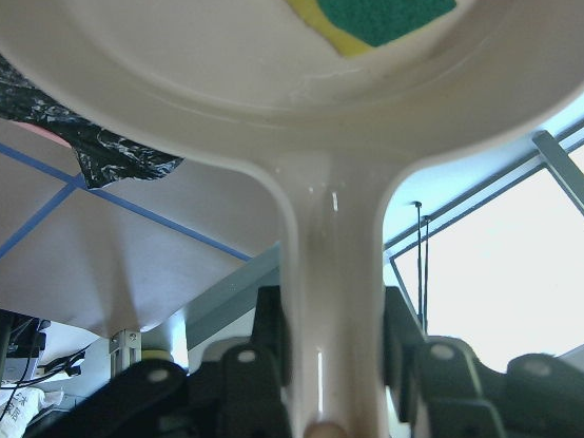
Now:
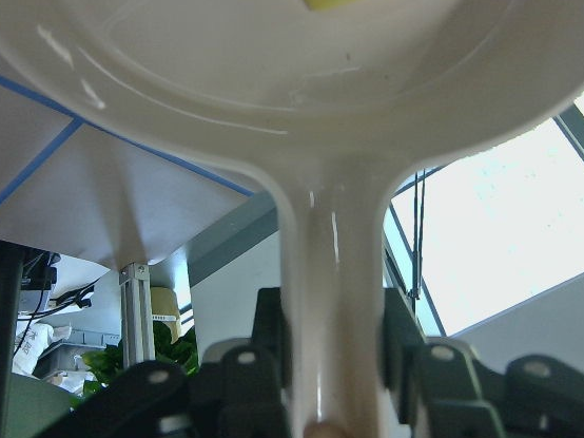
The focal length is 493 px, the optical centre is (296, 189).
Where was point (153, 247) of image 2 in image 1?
[146, 313]
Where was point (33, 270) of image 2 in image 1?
[20, 337]
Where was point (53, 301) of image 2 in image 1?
[41, 368]
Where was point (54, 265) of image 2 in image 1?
[43, 330]
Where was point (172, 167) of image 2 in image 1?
[167, 232]
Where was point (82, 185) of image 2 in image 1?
[74, 250]
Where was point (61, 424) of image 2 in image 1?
on the gripper
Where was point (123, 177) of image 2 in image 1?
[117, 242]
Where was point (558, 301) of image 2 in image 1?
hidden
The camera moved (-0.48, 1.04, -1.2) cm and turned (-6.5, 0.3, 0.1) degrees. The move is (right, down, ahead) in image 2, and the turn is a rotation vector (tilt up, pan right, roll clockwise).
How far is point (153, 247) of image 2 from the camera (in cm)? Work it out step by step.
In image 1: (146, 313)
Lens distortion: small
Corrected for the turn = (146, 313) rotated by (6.5, -0.3, -0.1) degrees = (147, 255)
Parallax in y = 255 - 247 = 8 px, too small to triangulate
Estimated depth ≈ 68.9 cm
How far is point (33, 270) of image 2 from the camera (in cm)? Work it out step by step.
In image 1: (20, 337)
Lens distortion: small
Corrected for the turn = (20, 337) rotated by (6.5, -0.3, -0.1) degrees = (24, 279)
Parallax in x = 24 - 33 = -9 px, too small to triangulate
Estimated depth ≈ 74.0 cm
